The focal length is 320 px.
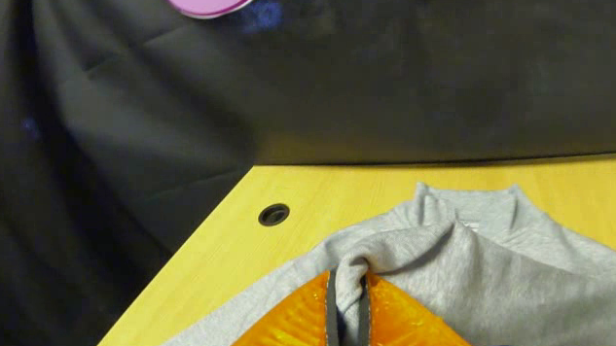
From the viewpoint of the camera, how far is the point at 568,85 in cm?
32.5

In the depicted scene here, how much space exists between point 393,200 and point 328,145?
17.1 cm

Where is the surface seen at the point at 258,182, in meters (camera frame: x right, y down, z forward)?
(-0.095, 0.021, 0.592)

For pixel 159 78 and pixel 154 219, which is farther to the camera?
pixel 154 219

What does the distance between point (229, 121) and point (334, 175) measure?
229 mm

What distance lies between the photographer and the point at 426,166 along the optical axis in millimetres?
489

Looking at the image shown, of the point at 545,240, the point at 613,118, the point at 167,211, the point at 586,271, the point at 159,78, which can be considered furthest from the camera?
the point at 167,211

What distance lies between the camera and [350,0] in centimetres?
35.3

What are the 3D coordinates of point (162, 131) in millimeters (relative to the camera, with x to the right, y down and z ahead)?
(-321, -93, 627)

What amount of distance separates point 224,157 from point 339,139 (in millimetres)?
263

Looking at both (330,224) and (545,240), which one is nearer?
(545,240)

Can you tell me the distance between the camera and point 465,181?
0.422m

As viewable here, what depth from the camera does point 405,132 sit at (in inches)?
18.72

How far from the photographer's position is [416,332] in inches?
3.41

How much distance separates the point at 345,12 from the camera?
0.367 meters

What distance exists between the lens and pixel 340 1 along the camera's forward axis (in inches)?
14.08

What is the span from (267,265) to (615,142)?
1.971ft

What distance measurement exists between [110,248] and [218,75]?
0.594m

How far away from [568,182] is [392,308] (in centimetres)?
41.0

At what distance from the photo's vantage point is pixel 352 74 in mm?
433

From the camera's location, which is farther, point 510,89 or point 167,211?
point 167,211

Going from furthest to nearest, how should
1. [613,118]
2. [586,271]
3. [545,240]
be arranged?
[613,118]
[545,240]
[586,271]

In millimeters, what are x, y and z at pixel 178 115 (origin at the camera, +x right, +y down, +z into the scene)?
(-268, -127, 593)
